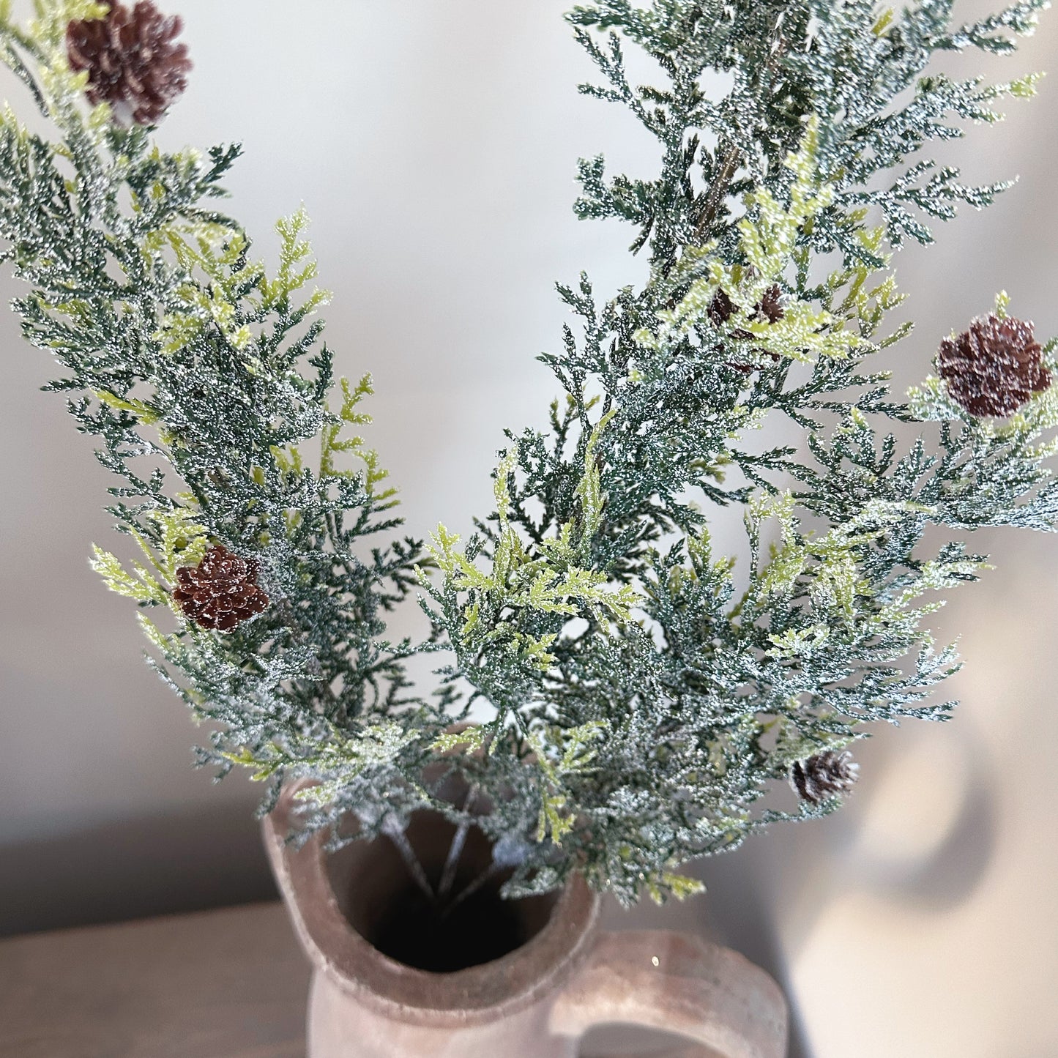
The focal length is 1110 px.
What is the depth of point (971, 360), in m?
0.29
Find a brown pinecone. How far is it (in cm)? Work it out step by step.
Pixel: (993, 365)
Edges: (941, 373), (1042, 359)
Size in pixels = √((1042 − 941)² + (373 − 359)²) = 102 px
True size ≈ 2.7 cm
Depth = focal length × true size ÷ size in pixels = 1110 × 2.7 ÷ 102 = 29.4 cm
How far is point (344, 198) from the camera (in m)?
0.39
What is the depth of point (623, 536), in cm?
35.2
